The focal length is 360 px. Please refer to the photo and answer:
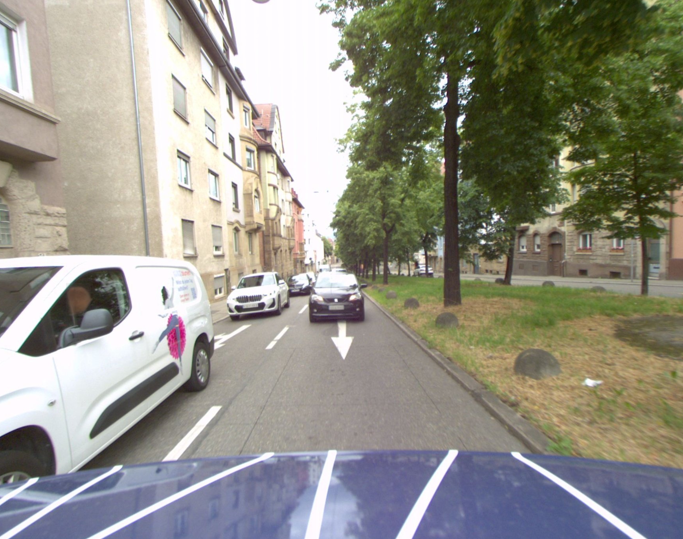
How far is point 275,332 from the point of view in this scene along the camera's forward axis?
9.84 meters

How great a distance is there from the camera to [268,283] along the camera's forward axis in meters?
14.5

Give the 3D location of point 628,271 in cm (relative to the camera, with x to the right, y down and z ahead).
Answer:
(1788, 14, 2279)

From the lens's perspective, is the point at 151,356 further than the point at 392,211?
No

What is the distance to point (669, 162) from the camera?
28.8 ft

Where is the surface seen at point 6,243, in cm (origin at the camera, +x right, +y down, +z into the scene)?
(-725, -56, 754)

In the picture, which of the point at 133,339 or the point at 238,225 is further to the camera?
the point at 238,225

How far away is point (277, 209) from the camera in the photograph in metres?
37.7

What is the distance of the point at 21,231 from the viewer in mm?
7703

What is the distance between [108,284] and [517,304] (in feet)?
32.6

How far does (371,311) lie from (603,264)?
20.7 metres

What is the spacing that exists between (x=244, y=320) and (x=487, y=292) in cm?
993

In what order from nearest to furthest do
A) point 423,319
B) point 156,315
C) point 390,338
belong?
1. point 156,315
2. point 390,338
3. point 423,319

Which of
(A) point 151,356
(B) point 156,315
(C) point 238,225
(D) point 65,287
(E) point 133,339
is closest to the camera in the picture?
(D) point 65,287

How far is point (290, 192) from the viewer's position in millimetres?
49283

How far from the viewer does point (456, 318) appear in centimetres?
914

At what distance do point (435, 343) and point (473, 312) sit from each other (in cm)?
330

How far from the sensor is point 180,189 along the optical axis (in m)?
15.8

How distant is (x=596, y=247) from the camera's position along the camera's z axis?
2561 cm

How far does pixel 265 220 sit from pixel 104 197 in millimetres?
16850

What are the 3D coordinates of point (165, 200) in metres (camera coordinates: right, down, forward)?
(-7.12, -2.78, 14.22)

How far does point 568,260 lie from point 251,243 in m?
25.4

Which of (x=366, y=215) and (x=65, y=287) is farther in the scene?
(x=366, y=215)
